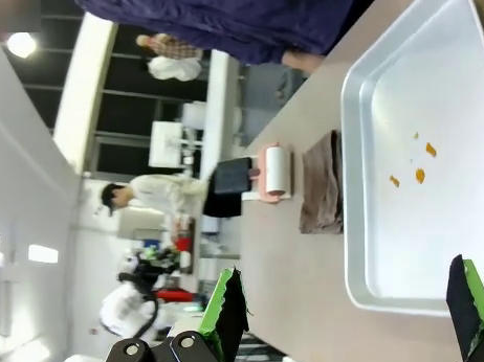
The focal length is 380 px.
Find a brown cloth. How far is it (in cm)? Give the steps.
Position in the image: (321, 218)
Edges: (321, 138), (321, 232)
Size in pixels = 232 - 138 = 94 px
True size ≈ 16.9 cm
Depth = focal length · true size / size in pixels = 380 · 16.9 / 94 = 68.3 cm
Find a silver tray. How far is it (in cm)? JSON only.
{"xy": [423, 87], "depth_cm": 43.3}
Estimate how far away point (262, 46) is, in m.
0.78
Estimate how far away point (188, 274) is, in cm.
252.2
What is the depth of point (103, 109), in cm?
638.6
